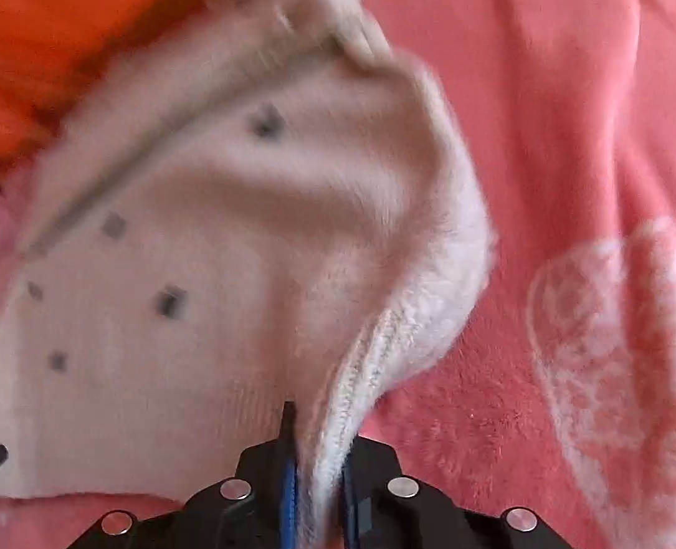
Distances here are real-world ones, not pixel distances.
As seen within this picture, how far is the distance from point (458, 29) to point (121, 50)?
18.69 inches

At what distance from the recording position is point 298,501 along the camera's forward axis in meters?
0.085

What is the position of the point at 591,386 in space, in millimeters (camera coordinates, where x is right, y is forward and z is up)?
(89, 107, -35)

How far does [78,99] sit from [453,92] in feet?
1.852

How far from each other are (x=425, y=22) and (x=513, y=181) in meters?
0.146

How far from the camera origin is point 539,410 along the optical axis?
0.112 m

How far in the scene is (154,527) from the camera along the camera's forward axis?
64 millimetres

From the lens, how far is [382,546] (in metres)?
0.063

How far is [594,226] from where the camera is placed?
126mm

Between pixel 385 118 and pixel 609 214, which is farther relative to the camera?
pixel 385 118

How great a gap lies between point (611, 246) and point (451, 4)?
197mm

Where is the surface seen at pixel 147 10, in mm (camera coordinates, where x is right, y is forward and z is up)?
(-243, 375, 365)

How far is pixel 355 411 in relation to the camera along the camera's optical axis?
9.8cm

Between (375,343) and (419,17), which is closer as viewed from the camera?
(375,343)

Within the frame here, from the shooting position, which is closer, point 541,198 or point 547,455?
point 547,455

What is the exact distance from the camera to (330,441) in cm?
9.2

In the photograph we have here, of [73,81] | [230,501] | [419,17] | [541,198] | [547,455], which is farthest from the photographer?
[73,81]

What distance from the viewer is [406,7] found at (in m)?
0.230

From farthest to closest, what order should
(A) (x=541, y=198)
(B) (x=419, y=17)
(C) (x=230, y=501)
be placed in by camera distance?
(B) (x=419, y=17) → (A) (x=541, y=198) → (C) (x=230, y=501)

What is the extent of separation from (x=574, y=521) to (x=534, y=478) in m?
0.022

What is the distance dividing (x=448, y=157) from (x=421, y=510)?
0.127m

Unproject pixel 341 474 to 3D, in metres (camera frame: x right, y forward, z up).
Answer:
(0.002, 0.089, -0.051)

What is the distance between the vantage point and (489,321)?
133 mm
